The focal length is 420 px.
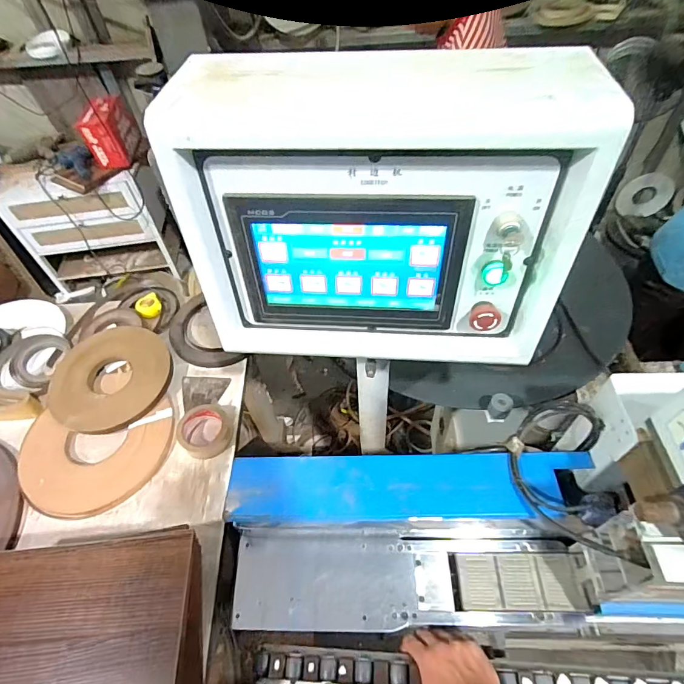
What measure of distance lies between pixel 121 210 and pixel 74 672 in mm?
1934

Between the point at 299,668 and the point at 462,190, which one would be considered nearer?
the point at 462,190

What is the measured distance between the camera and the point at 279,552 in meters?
0.71

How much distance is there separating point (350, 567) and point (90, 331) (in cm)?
80.1

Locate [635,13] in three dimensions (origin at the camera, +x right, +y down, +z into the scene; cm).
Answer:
(113.1, -126.7, 162.6)

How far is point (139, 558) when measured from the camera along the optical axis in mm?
590

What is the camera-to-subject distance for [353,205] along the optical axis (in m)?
0.46

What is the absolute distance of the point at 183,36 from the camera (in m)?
1.46

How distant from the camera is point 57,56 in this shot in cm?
170.6

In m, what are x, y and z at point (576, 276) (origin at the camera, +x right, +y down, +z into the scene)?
(0.509, -0.143, 0.915)

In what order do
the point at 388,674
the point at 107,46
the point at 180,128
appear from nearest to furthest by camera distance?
the point at 180,128 < the point at 388,674 < the point at 107,46

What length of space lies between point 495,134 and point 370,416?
598 mm

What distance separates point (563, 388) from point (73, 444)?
39.30 inches

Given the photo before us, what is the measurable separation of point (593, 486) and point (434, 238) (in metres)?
0.49

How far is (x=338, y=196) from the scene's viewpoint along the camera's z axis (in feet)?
1.49

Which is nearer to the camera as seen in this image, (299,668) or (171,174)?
(171,174)

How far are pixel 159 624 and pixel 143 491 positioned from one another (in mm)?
302

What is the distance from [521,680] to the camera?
580mm

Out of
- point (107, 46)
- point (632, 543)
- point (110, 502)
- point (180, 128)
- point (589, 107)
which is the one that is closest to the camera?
point (589, 107)

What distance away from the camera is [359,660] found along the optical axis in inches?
23.73

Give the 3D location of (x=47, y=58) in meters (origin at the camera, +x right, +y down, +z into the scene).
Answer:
(-1.247, -1.200, 1.788)

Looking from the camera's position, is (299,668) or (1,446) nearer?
(299,668)

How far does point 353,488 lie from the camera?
2.125 feet
